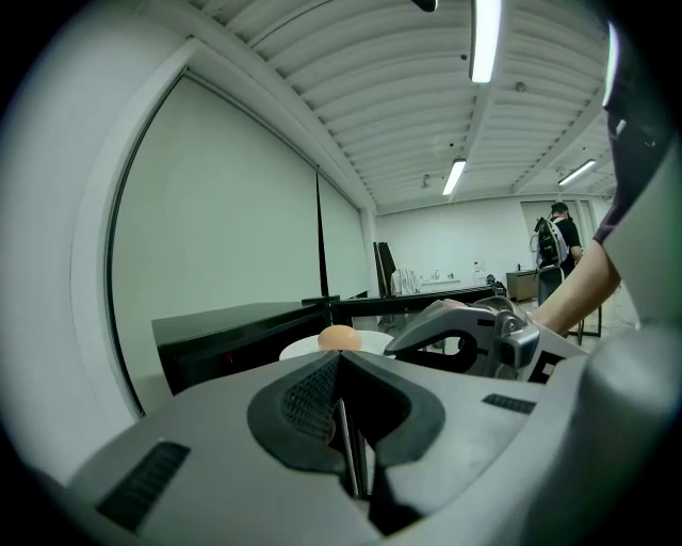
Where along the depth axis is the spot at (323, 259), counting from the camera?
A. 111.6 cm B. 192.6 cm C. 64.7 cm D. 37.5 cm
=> B.
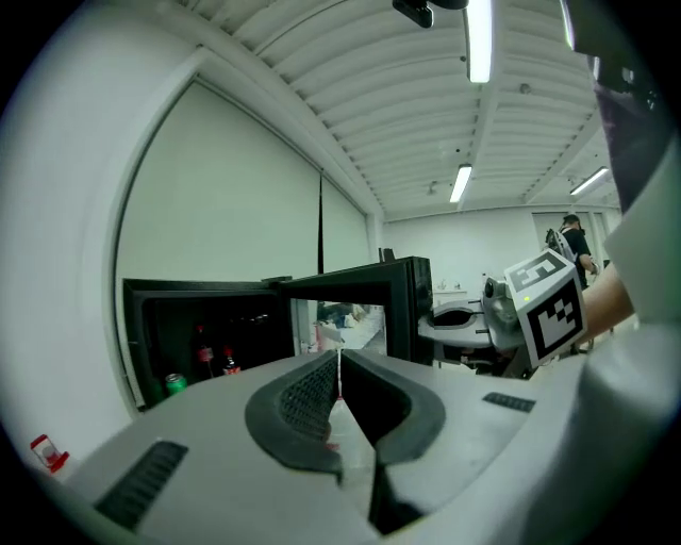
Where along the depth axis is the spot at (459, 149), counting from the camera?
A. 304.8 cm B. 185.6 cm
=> B.
